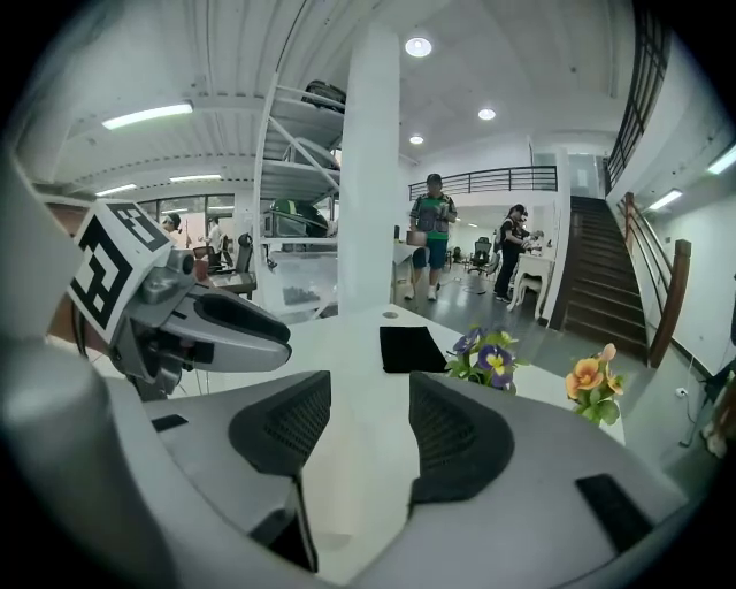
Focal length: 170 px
Prompt: Along the viewing direction, how far away is the surface at <300, 441>?
(A) 118mm
(B) 62mm
Response: B

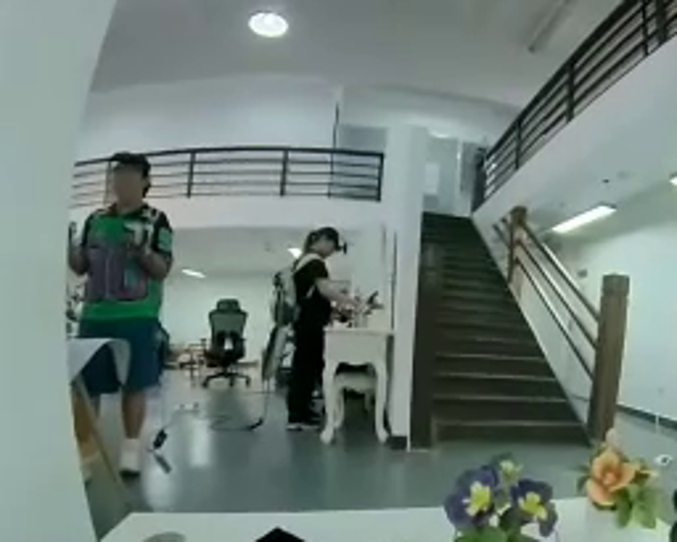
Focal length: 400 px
Prompt: Along the viewing direction, how far away is the surface at <331, 321>?
(A) 2892mm
(B) 6040mm
Response: A

